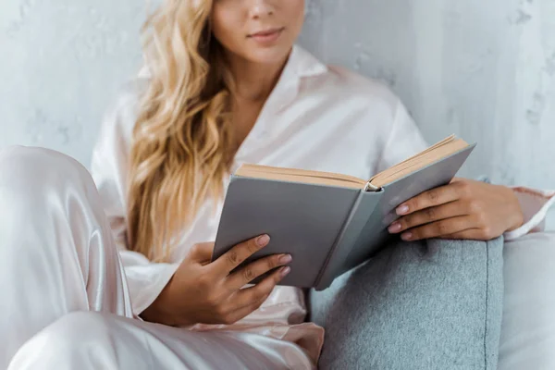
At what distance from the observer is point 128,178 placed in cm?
137

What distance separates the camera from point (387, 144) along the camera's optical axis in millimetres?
1411

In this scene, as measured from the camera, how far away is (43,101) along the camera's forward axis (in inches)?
63.3

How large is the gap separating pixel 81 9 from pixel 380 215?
93cm

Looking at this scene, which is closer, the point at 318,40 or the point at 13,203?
the point at 13,203

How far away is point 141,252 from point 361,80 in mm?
582

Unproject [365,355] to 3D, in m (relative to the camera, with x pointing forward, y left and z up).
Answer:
(1.06, -0.14, -0.27)

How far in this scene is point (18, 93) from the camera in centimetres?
159

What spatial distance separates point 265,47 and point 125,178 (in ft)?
1.27

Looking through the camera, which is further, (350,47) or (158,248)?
(350,47)

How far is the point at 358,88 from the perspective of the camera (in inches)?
56.2

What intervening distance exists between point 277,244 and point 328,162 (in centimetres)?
43

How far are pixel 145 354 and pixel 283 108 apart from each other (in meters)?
0.69

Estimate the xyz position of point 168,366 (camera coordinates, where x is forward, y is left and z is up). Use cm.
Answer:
(87, 14, -23)

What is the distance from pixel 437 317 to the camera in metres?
1.03

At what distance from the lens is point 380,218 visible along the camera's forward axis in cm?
104

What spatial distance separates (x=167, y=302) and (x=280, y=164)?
0.38 meters

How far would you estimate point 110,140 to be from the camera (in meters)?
1.38

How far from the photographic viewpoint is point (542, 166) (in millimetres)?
1585

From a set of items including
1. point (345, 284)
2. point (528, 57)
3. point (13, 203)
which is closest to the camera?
point (13, 203)

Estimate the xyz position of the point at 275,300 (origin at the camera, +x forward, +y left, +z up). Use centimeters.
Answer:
(132, 0, -22)

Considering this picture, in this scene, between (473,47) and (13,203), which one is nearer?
(13,203)

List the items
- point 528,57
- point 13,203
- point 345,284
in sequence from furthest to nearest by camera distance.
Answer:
point 528,57, point 345,284, point 13,203
